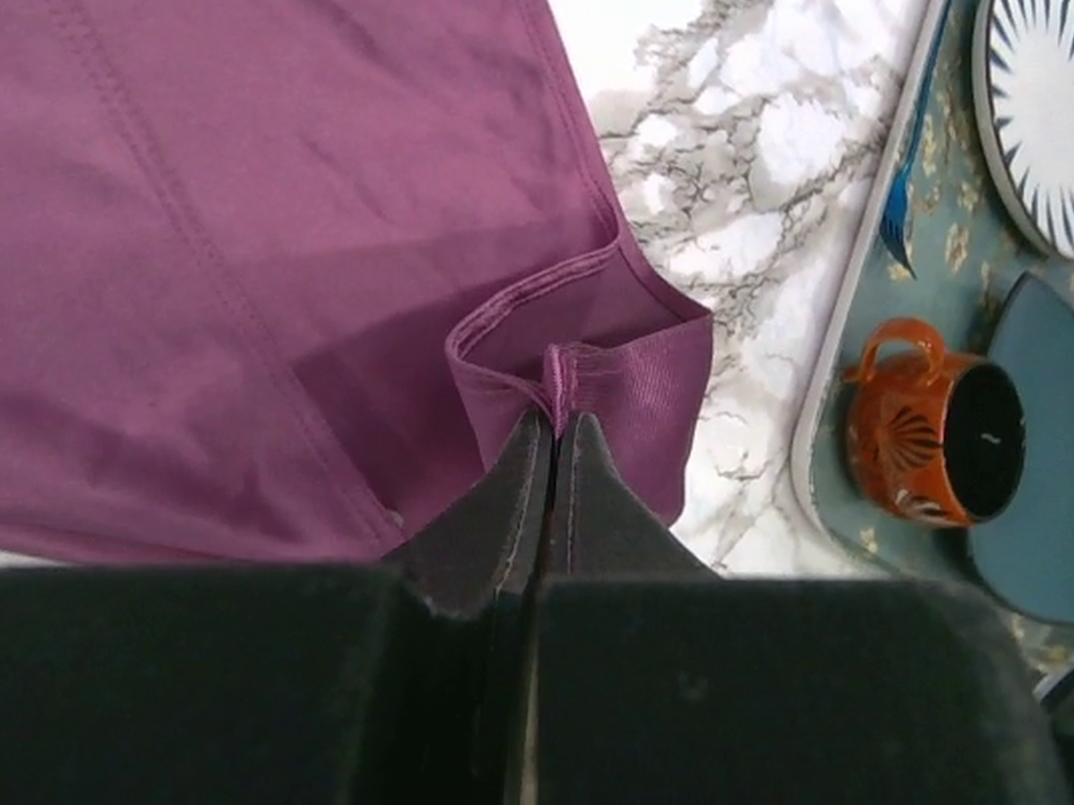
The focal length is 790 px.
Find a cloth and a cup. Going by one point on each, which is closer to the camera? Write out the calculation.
Cloth: pixel (290, 231), depth ≈ 23.7 cm
Cup: pixel (936, 442), depth ≈ 32.9 cm
Compare the depths: 23.7 < 32.9
Closer: cloth
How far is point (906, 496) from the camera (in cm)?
34.5
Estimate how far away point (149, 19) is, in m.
0.217
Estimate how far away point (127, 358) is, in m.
0.210
